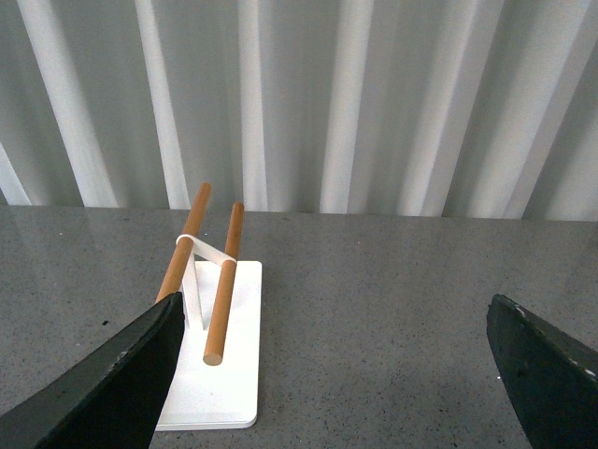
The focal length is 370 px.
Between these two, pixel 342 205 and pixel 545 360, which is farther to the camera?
pixel 342 205

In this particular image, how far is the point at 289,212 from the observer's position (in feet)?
2.33

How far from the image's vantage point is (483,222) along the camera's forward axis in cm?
71.3

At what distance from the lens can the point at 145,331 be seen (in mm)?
80

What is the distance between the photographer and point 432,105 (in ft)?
2.01

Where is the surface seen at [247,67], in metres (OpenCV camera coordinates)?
(-0.077, -0.241, 0.553)

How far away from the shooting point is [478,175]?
707 millimetres

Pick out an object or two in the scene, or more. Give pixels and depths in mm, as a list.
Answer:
- stand (234,379): 391 mm

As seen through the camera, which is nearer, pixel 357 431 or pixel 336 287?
pixel 357 431

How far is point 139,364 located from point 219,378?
0.34m

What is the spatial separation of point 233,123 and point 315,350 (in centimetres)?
40.1

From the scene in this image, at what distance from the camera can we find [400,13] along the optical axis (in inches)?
21.17

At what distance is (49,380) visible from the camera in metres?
0.38

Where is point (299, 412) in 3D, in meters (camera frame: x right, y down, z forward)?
(0.001, 0.178, 0.364)

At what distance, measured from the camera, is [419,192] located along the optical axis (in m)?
0.70

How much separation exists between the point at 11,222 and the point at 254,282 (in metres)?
0.45

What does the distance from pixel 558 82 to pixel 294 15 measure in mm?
414

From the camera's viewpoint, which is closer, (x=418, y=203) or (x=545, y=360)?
(x=545, y=360)
